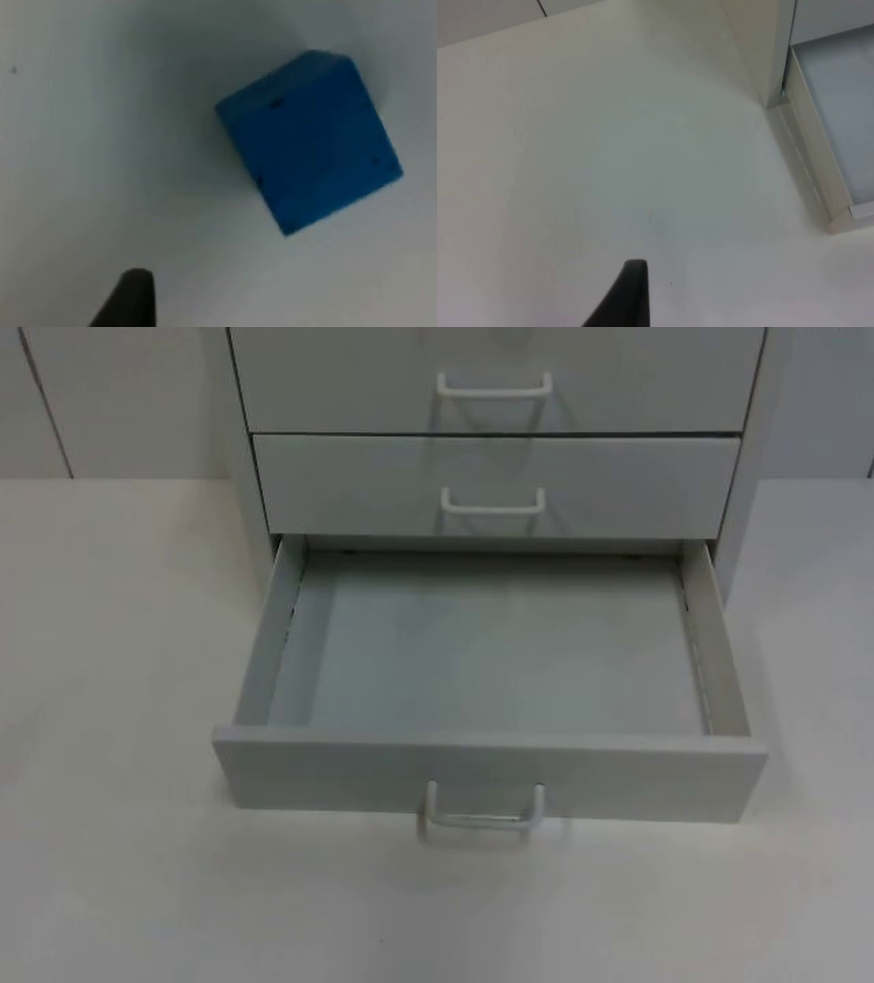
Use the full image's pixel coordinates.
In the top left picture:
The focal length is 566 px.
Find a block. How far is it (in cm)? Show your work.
Position in the image: (307, 139)
Edges: (248, 170), (373, 104)
Size in pixels = √((373 − 248)² + (170 − 104)²) = 141 px
True size ≈ 4.9 cm
Distance = focal length × true size ÷ size in pixels = 566 × 4.9 ÷ 141 = 19.7 cm
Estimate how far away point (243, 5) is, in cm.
24.1
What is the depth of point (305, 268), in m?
0.269
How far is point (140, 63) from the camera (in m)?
0.245
